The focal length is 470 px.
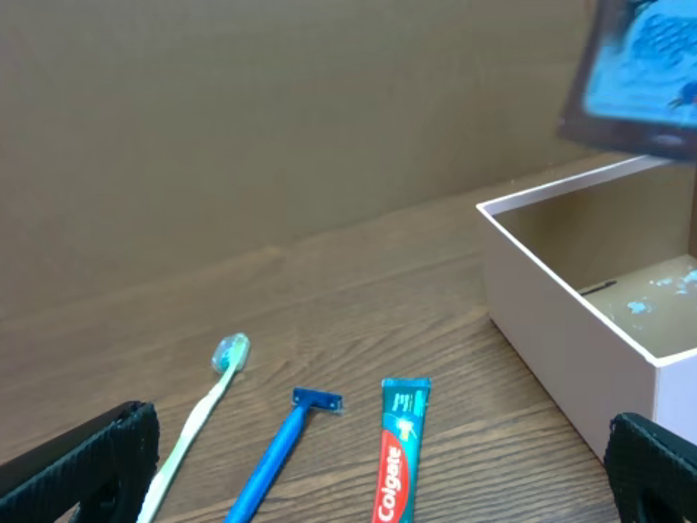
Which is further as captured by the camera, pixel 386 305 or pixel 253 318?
pixel 253 318

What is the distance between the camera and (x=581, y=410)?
25.8 cm

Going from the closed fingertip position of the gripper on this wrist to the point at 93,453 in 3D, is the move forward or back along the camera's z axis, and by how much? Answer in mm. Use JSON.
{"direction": "back", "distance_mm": 17}

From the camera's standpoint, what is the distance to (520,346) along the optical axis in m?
0.333

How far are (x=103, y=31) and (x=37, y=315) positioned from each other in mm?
363

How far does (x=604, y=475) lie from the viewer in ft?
0.808

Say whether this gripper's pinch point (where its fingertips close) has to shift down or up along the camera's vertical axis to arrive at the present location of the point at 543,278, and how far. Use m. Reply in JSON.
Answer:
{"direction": "up", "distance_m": 0.025}

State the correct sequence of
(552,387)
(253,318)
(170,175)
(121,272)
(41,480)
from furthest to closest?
1. (121,272)
2. (170,175)
3. (253,318)
4. (552,387)
5. (41,480)

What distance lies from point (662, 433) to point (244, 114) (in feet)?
1.752

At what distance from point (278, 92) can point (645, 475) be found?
528 mm

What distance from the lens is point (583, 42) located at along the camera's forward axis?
0.549 m

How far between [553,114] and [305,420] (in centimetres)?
48.7

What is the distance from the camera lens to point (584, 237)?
364mm

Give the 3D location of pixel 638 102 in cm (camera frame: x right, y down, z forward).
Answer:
(12.9, -7.1, 20.0)

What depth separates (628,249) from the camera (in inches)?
14.81

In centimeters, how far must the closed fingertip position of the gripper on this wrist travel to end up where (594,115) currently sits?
18.9

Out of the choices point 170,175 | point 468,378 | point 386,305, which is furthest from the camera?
point 170,175

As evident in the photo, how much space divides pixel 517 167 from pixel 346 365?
386 mm

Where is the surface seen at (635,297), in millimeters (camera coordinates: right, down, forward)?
(229, 28, 359)

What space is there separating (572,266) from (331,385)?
21.8 centimetres

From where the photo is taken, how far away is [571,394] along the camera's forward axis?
0.266 metres

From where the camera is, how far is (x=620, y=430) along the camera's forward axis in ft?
0.285

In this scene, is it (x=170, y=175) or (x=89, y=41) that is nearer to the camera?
(x=89, y=41)

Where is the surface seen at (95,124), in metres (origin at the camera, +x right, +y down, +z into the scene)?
(-0.276, -0.150, 0.533)

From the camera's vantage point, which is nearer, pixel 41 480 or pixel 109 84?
pixel 41 480

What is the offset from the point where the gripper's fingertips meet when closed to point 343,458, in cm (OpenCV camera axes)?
(-0.9, 9.3, 21.0)

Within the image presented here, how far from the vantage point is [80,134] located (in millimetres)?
536
